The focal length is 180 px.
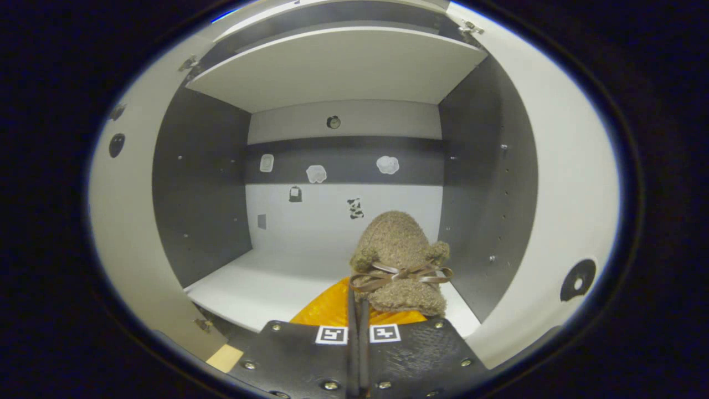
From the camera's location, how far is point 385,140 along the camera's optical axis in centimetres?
36.2

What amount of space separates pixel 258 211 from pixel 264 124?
0.257 metres

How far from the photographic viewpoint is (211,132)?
0.254 meters

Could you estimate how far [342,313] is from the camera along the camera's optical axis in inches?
3.27

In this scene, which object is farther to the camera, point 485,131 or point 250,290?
point 250,290

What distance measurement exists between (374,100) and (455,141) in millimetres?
211

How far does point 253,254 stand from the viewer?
1.293 feet

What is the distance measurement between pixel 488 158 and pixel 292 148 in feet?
1.280

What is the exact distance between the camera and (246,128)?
1.205 feet

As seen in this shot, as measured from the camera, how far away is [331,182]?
1.260 feet

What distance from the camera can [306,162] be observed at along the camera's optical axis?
1.252 ft

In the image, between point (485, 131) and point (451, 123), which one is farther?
point (451, 123)

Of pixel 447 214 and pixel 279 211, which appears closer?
pixel 447 214

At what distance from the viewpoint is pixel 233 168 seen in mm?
348

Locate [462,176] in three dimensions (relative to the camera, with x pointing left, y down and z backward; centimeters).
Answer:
(-19.4, -5.5, -27.7)

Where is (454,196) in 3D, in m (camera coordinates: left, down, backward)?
(-0.196, -0.015, -0.312)

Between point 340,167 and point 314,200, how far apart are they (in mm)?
103

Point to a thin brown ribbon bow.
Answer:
(400, 276)
